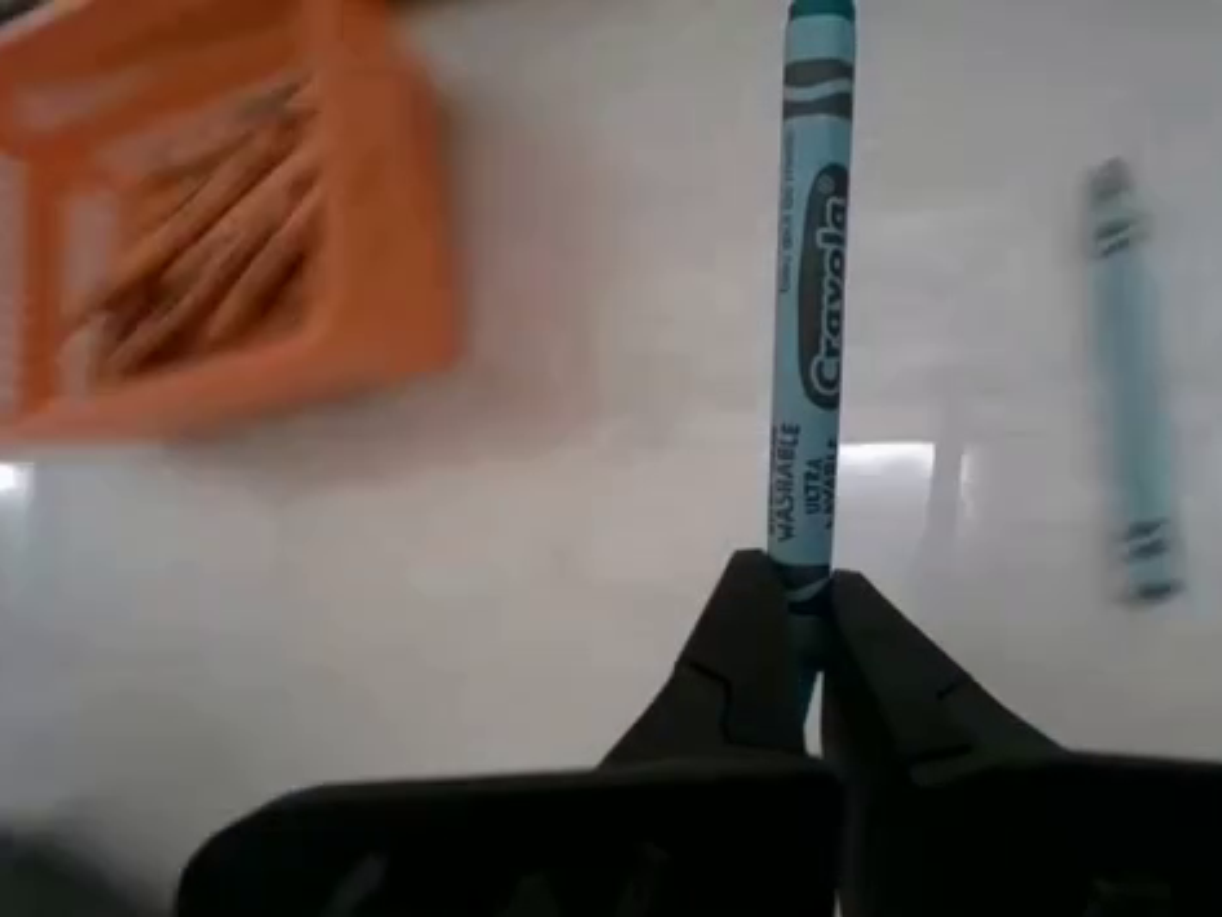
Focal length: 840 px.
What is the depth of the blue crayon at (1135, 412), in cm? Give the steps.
Physical size ~ 9.4 cm
Opposite edges: (1108, 164), (1156, 598)
Size in pixels = sqrt((1156 - 1108)**2 + (598 - 164)**2) = 437 px
Distance from the camera = focal length * physical size / size in pixels = 840 * 9.4 / 437 = 18.1 cm
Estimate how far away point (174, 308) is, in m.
0.256
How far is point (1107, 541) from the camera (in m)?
0.173
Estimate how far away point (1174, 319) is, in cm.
17.4
